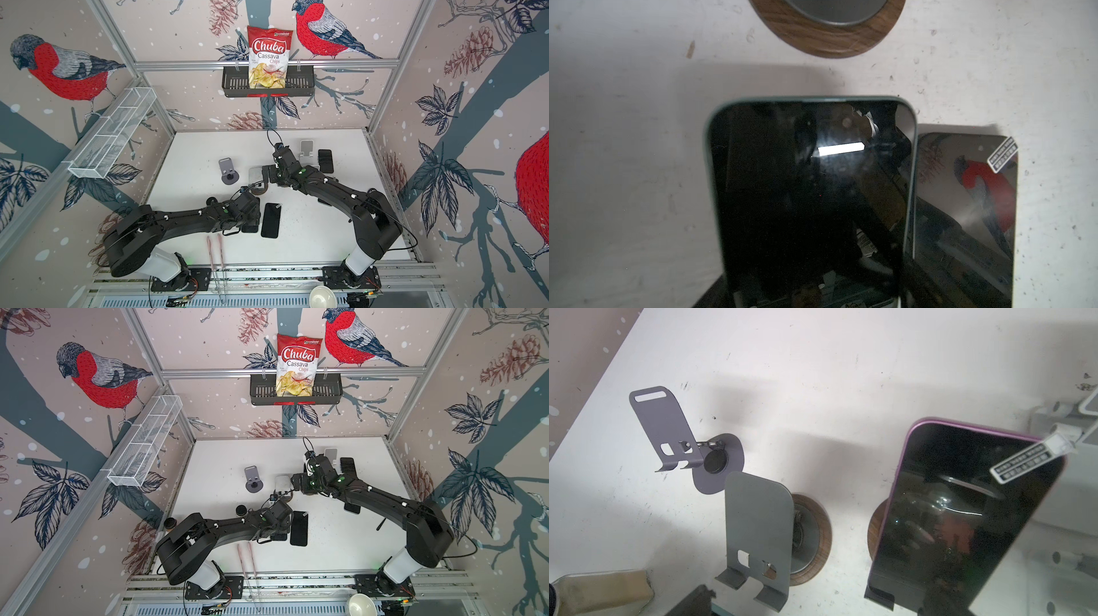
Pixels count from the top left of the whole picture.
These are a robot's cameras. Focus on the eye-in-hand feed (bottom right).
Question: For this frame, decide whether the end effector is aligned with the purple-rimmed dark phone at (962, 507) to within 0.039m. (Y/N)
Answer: N.

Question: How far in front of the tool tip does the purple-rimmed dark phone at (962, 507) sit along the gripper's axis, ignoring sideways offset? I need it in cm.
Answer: Approx. 4.1cm.

